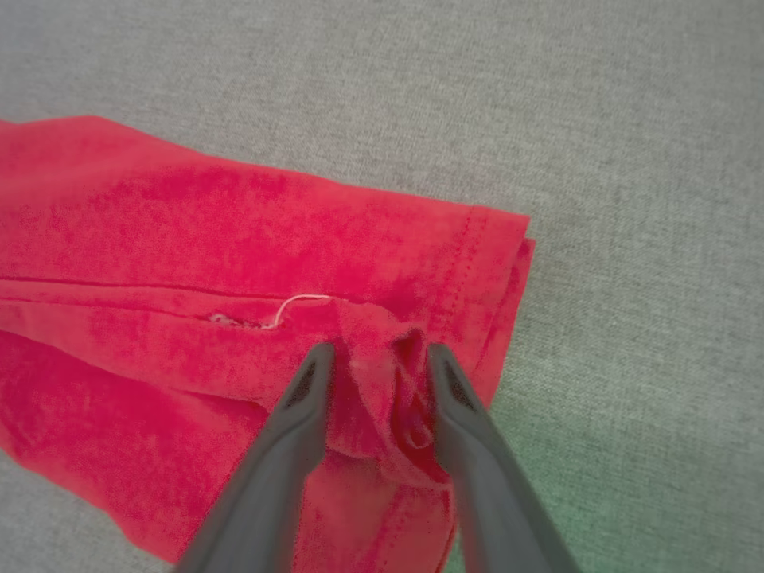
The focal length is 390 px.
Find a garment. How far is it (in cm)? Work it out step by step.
Location: (91, 255)
Endpoints: (118, 524), (203, 155)
Size in pixels = √((203 - 118)² + (524 - 155)²) = 379 px
Actual size ≈ 11.5 cm
Depth = focal length · actual size / size in pixels = 390 · 11.5 / 379 = 11.8 cm
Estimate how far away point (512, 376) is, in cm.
12.1
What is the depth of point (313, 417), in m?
0.073
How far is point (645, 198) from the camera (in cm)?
13.5
